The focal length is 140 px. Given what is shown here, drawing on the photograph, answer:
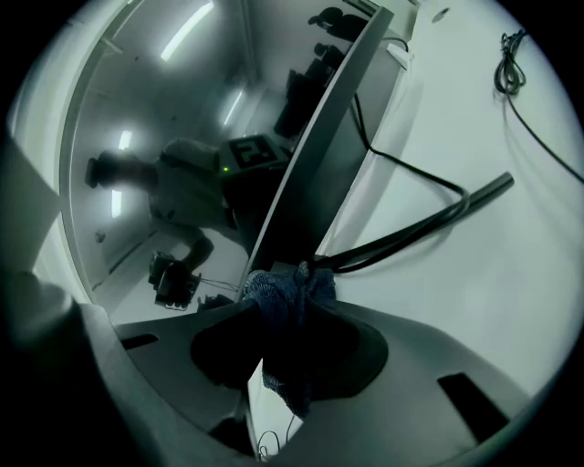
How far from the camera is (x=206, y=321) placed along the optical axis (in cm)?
5.5

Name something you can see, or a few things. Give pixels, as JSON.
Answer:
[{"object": "blue cloth", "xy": [285, 378]}, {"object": "black cable", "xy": [431, 222]}]
